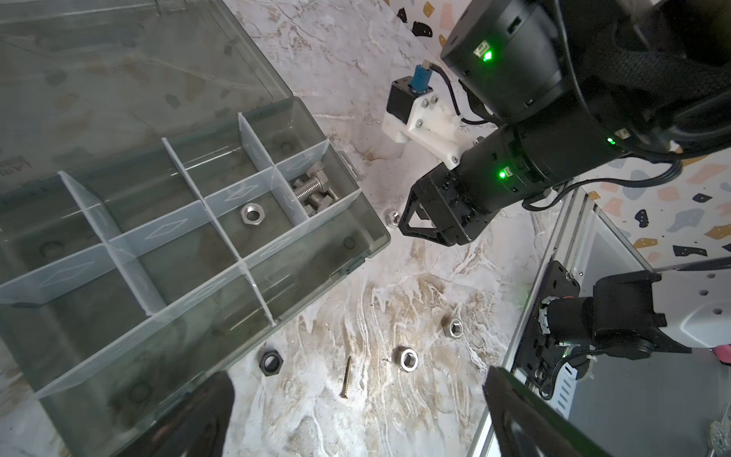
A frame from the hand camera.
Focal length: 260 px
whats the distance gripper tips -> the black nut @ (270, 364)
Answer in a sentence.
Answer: The distance separating the black nut @ (270, 364) from the fingertips is 20.6 cm.
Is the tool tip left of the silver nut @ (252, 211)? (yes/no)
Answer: no
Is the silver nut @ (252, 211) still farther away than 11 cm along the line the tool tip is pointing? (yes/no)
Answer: yes
